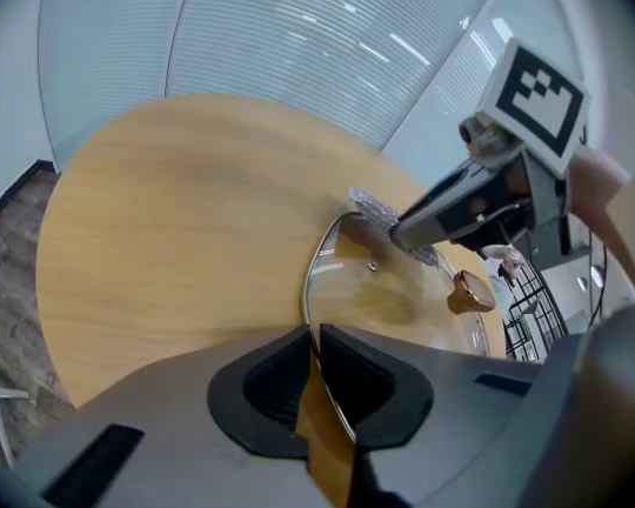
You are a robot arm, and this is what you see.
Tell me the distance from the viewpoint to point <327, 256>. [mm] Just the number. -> 181
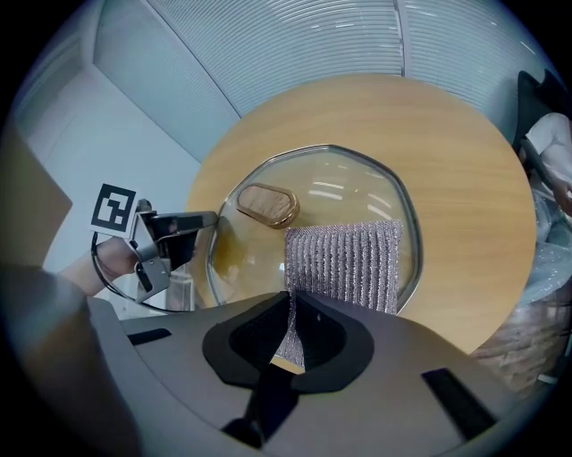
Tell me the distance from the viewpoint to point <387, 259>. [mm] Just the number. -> 88
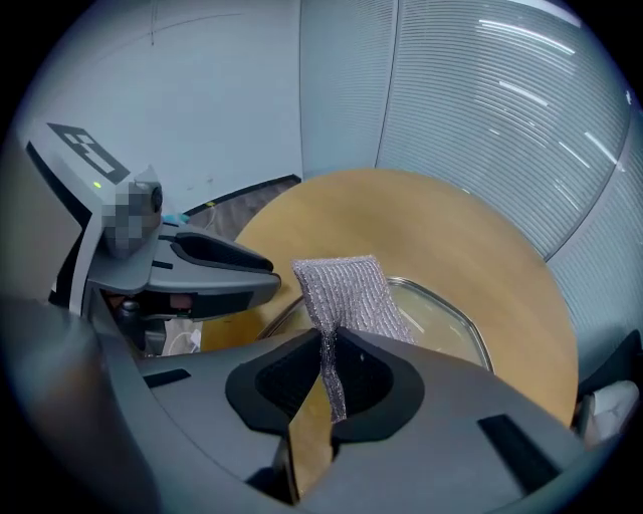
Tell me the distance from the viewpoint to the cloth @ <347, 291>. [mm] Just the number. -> 121
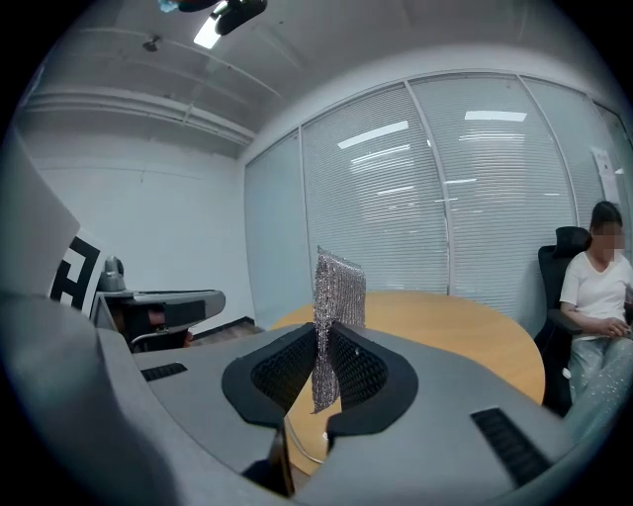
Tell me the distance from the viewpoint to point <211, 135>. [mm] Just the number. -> 1478
